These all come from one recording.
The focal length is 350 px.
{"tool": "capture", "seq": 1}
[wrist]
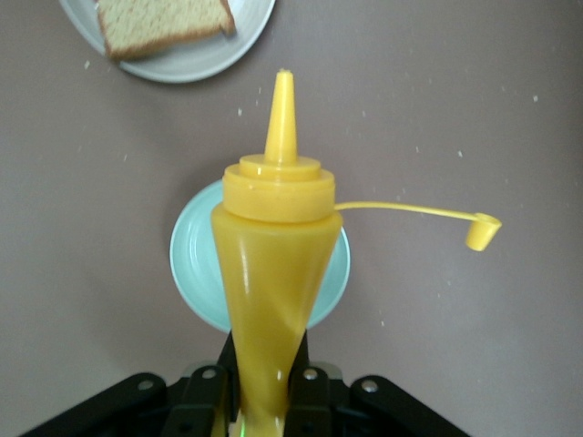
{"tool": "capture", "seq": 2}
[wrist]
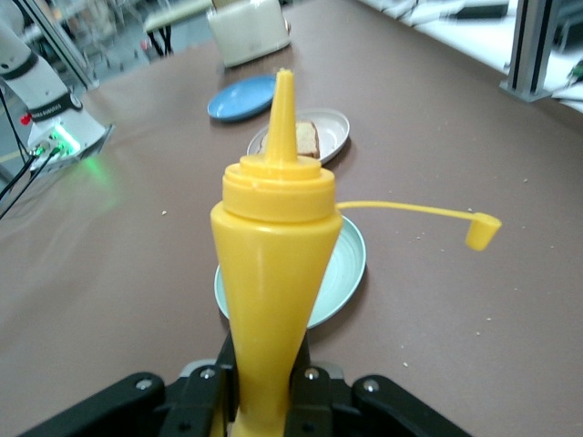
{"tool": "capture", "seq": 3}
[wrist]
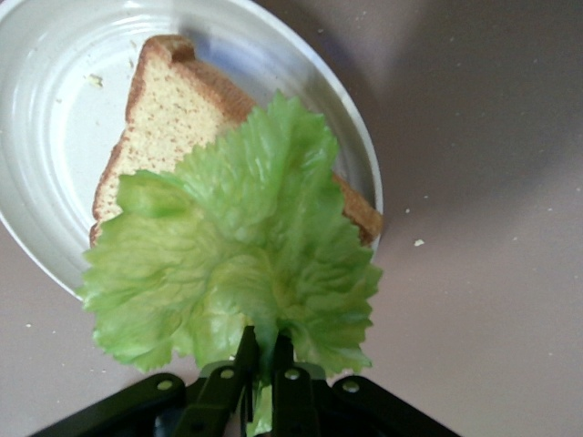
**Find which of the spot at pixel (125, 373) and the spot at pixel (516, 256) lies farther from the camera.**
The spot at pixel (125, 373).

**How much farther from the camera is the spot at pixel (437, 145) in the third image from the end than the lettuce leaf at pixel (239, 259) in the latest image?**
226 mm.

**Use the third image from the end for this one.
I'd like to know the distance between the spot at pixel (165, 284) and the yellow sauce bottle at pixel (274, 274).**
Around 358 mm.

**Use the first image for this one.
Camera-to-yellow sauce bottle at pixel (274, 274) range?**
Around 109 mm.

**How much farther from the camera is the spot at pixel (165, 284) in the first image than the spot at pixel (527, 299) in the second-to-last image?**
79 mm.

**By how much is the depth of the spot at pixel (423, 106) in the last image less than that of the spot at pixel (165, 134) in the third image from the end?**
214 mm.

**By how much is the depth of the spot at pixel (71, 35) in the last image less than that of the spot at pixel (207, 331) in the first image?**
307 mm.

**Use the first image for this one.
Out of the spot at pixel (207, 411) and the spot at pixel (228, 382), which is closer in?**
The spot at pixel (207, 411).

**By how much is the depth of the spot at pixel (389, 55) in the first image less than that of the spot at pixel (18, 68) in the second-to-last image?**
502 mm.

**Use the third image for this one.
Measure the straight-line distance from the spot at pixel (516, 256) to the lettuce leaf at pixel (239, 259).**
Around 147 mm.

